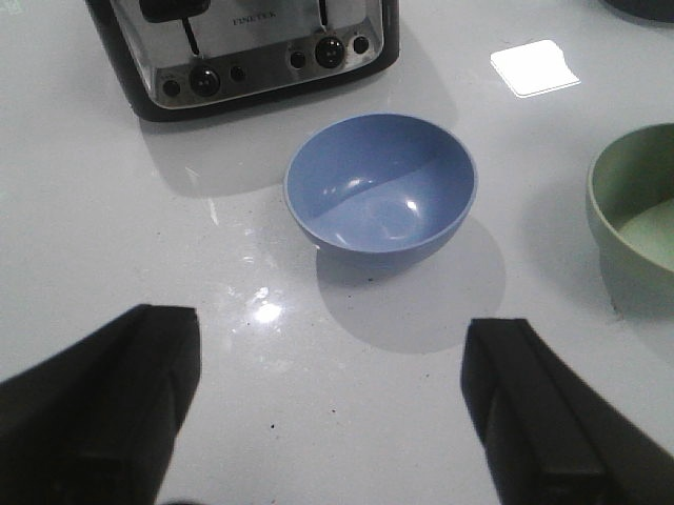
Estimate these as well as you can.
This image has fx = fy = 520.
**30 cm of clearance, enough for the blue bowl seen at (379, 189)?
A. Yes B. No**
A. Yes

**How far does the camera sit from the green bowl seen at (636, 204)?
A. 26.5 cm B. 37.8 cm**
B. 37.8 cm

